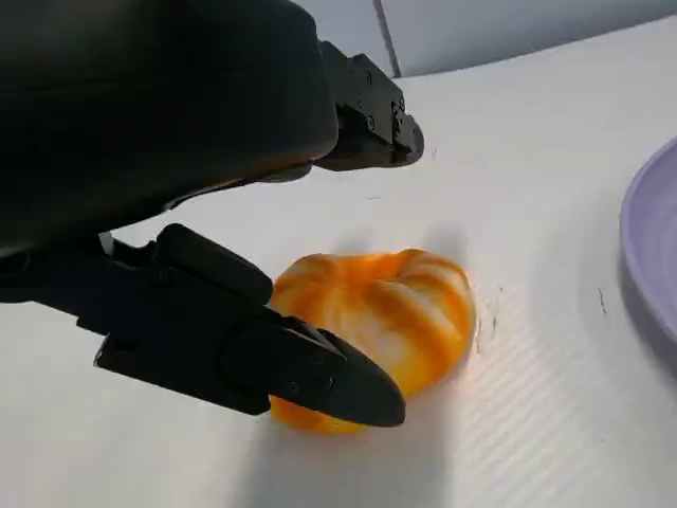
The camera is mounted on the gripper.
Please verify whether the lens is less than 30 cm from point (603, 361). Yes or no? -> yes
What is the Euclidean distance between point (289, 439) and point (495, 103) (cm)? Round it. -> about 30 cm
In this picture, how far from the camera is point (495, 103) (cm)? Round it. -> about 34 cm
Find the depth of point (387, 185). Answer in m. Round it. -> about 0.31 m
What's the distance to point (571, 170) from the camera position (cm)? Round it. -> about 26 cm
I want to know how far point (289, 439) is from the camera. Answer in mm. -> about 190 mm
